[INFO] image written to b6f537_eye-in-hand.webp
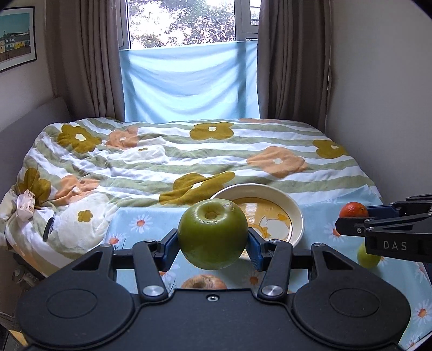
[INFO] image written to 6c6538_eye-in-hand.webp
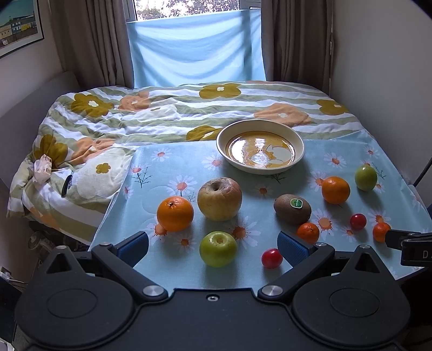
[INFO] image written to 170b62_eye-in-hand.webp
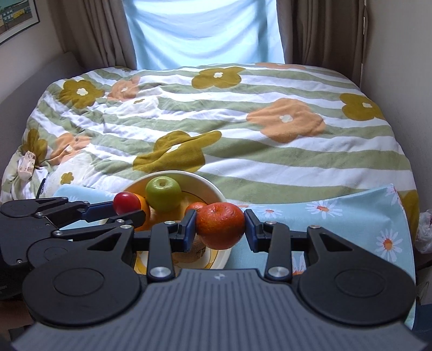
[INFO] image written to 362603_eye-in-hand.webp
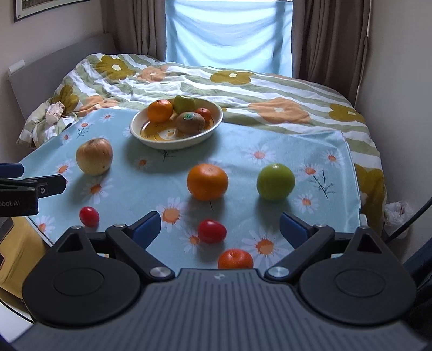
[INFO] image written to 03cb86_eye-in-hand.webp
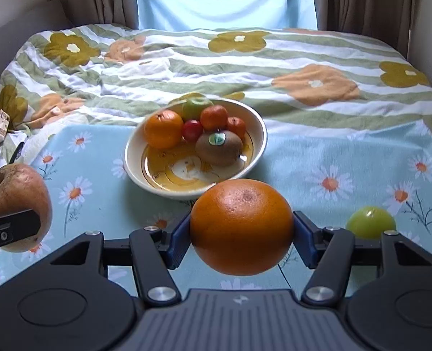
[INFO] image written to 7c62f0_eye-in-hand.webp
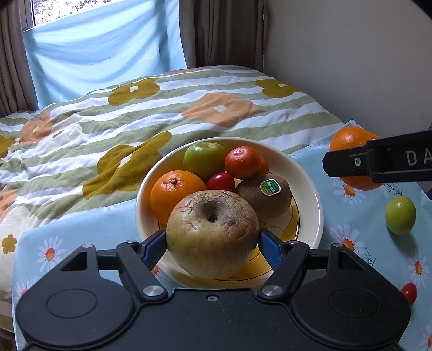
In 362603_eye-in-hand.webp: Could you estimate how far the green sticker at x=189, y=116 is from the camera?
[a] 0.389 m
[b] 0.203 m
a
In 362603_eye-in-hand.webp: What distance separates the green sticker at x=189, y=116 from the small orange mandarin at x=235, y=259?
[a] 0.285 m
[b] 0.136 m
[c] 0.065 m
a
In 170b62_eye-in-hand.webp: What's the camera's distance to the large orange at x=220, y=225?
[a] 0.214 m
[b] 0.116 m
b
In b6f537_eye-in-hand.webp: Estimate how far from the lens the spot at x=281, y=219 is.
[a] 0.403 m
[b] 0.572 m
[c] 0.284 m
a
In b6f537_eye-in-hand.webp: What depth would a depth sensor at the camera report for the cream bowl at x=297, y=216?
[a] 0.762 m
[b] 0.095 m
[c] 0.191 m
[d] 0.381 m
d
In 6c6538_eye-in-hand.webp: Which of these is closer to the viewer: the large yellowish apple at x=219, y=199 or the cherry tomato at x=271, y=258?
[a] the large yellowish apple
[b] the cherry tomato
b
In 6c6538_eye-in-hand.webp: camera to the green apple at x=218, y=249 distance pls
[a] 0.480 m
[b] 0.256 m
b
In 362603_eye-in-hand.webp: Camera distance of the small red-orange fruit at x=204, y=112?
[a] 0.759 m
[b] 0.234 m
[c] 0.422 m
c
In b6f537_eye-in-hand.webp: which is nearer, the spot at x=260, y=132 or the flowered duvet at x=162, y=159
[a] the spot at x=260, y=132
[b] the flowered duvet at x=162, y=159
b
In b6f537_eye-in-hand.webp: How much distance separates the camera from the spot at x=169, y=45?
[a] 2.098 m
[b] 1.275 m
b
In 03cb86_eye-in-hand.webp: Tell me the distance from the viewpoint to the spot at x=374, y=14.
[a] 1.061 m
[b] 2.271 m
a
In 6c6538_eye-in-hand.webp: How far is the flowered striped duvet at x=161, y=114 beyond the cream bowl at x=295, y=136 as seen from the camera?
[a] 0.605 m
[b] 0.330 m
a
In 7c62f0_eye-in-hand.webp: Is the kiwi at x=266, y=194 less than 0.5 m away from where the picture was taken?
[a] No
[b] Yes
b
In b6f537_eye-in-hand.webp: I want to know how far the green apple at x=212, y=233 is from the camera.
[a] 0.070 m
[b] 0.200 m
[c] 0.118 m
c
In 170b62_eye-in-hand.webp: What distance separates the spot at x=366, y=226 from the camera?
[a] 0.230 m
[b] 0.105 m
a
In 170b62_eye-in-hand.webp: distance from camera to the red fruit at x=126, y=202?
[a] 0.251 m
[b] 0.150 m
a
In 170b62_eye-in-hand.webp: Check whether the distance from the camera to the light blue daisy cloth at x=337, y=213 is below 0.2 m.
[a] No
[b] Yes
a
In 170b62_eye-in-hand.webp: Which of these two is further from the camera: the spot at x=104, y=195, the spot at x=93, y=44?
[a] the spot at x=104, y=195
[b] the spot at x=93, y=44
b
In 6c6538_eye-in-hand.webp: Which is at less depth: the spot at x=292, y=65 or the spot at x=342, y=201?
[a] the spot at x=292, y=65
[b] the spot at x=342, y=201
b
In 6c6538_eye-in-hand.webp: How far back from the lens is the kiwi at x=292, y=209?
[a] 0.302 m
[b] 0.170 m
a
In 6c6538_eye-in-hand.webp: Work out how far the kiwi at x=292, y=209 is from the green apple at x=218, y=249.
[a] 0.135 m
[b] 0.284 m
a
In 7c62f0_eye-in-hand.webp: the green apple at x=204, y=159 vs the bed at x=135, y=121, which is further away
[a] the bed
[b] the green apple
a
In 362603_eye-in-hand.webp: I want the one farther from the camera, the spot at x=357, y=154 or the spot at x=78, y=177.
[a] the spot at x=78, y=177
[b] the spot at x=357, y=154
b
